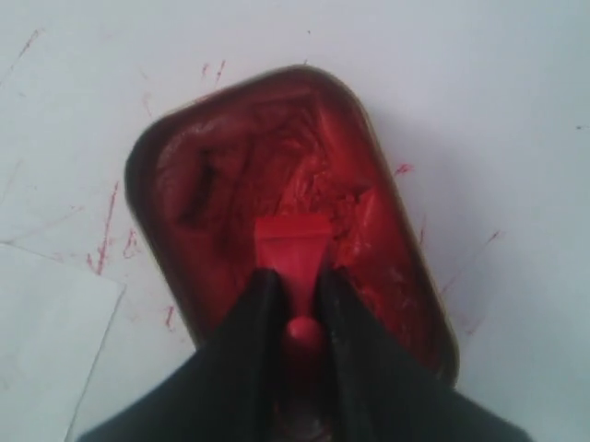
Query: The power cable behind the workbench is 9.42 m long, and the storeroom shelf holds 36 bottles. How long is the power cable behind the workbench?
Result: The power cable behind the workbench is 9.42 m long.
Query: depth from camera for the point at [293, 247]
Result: 110 millimeters
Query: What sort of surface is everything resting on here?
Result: A pale, whitish flat surface with red marks
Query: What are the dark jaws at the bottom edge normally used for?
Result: Gripping and holding objects
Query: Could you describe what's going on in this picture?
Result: A container with rounded corners and a deep red interior sits on a pale surface, seen from above. Dark gripper jaws reach in from the bottom, with a bright red shape between them. Red streaks and spots are scattered around the container, and the edge of a pale sheet shows at the lower left.
